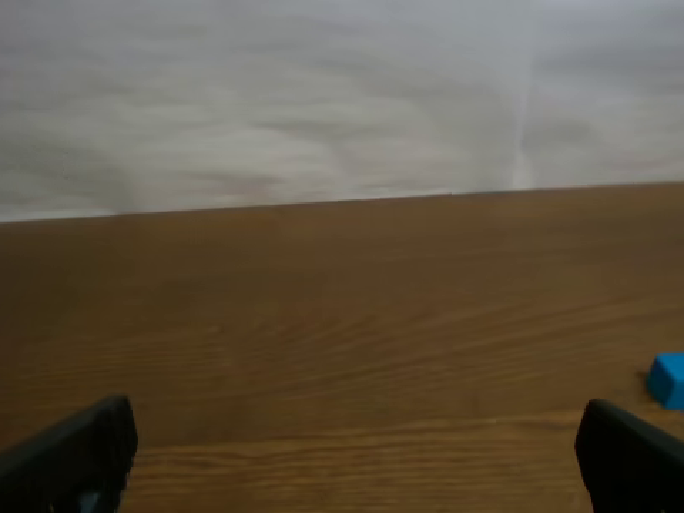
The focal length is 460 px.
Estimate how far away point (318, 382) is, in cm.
34.9
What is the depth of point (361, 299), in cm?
43.9
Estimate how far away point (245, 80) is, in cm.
55.8
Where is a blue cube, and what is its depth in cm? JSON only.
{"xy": [681, 378], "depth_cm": 30.7}
